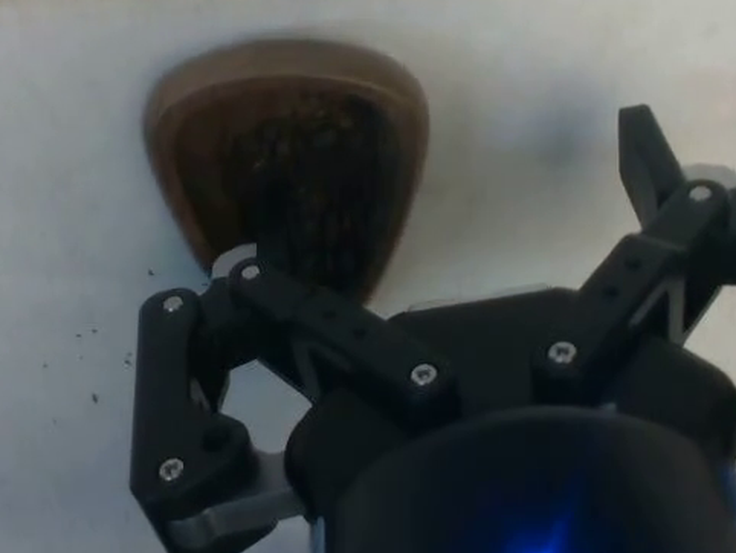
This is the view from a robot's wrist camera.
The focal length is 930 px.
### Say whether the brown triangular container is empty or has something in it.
Has something in it.

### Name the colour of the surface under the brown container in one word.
White

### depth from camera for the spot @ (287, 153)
0.265m.

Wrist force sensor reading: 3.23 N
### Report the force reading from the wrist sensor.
The wrist force sensor reads 3.23 N.

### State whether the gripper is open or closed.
It is open.

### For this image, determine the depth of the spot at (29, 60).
0.254m.

